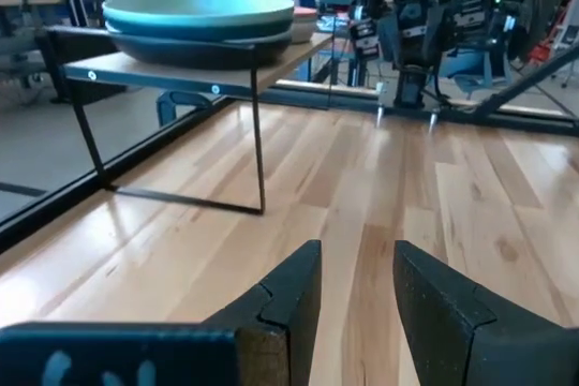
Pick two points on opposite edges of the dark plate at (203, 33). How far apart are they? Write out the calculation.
Physical size ≈ 16.4 cm
Edges: (114, 28), (287, 30)
Size in pixels = √((287 − 114)² + (30 − 28)²) = 173 px
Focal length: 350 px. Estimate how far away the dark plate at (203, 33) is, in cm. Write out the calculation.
Depth = focal length × physical size ÷ size in pixels = 350 × 16.4 ÷ 173 = 33.2 cm
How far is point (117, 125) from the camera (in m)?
2.829
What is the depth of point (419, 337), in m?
0.084
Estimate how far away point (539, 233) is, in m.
0.396
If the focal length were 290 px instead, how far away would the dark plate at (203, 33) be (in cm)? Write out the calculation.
Depth = focal length × physical size ÷ size in pixels = 290 × 16.4 ÷ 173 = 27.5 cm
